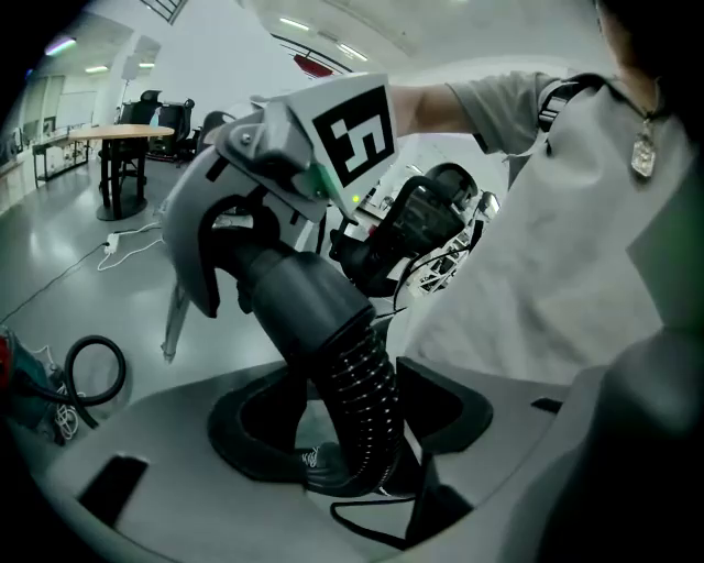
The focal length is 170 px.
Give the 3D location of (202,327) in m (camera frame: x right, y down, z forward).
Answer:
(-0.827, 0.274, 0.718)

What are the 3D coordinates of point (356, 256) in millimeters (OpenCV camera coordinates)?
(24, -114, 888)

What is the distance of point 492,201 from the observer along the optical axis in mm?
1584

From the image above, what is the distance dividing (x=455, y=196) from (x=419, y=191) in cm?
18.7

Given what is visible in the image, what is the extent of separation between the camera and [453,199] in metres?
0.65

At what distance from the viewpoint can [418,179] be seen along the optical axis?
59.9 centimetres

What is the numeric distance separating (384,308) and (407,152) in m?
3.22

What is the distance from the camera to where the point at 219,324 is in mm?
785

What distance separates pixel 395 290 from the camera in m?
1.02

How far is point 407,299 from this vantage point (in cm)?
217.5

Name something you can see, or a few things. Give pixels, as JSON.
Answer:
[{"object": "ribbed hose", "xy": [365, 379]}, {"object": "smooth cuff", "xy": [298, 302]}]

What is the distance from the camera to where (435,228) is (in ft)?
2.54

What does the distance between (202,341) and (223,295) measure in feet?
1.12

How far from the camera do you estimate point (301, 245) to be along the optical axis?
1.16 metres

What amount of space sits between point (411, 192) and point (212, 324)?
122.1 cm
